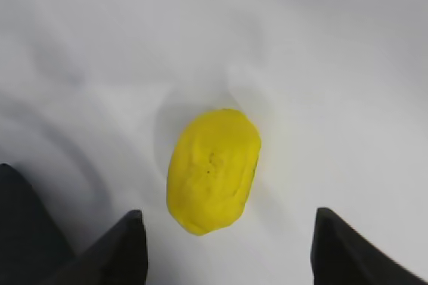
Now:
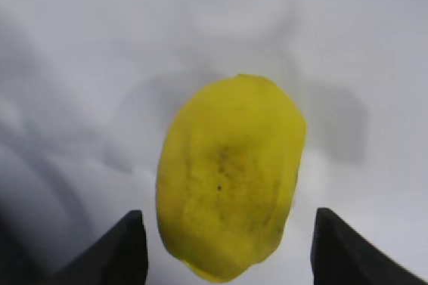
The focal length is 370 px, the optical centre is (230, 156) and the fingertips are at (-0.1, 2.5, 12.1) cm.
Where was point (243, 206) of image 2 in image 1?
[221, 183]
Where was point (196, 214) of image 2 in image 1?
[192, 186]
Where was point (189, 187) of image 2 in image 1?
[190, 170]
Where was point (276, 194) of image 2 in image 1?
[241, 179]
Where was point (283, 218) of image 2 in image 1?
[244, 195]
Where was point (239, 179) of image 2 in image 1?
[220, 168]
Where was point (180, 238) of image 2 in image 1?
[180, 201]
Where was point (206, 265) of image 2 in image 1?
[194, 220]
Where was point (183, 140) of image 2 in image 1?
[188, 142]
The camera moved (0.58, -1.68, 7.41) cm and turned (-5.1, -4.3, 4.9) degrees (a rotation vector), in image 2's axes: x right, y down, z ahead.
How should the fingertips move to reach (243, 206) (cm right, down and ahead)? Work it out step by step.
Match in image 1: (221, 183)
Lens distortion: small
With the camera's turn undone = (221, 183) rotated by (5.1, 4.3, -4.9) degrees = (250, 150)
Parallax in y = 150 - 206 = -56 px
Pixels from centre = 150 - 156 = -6 px
Depth = (focal length * move down - pixels from centre * move ahead) / parallax = (370 * (-1.68) - (-6) * 7.41) / (-56) = (-621.6 - (-44.46)) / (-56) = -577.14 / (-56) = 10.3 cm
Right of the camera = (x - centre x) * depth / focal length = (243 - 230) * 10.3 / 370 = 0.4 cm
Down from the camera = (y - centre y) * depth / focal length = (206 - 156) * 10.3 / 370 = 1.4 cm
Offset = (right, down, depth) - fingertips = (0.4, 1.4, 10.3) - (-0.1, 2.5, 12.1) = (0.5, -1.1, -1.8) cm
Is that point where the fingertips would close? no
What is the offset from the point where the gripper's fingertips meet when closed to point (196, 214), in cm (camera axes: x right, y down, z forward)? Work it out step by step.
Match in image 1: (192, 186)
Lens distortion: small
With the camera's turn undone = (192, 186) rotated by (5.1, 4.3, -4.9) degrees = (221, 155)
Parallax in y = 155 - 214 = -59 px
Pixels from centre = 155 - 156 = -1 px
Depth = (focal length * move down - pixels from centre * move ahead) / parallax = (370 * (-1.68) - (-1) * 7.41) / (-59) = (-621.6 - (-7.41)) / (-59) = -614.19 / (-59) = 10.4 cm
Right of the camera = (x - centre x) * depth / focal length = (196 - 230) * 10.4 / 370 = -1.0 cm
Down from the camera = (y - centre y) * depth / focal length = (214 - 156) * 10.4 / 370 = 1.6 cm
Offset = (right, down, depth) - fingertips = (-1.0, 1.6, 10.4) - (-0.1, 2.5, 12.1) = (-0.9, -0.9, -1.7) cm
Is that point where the fingertips would close? maybe
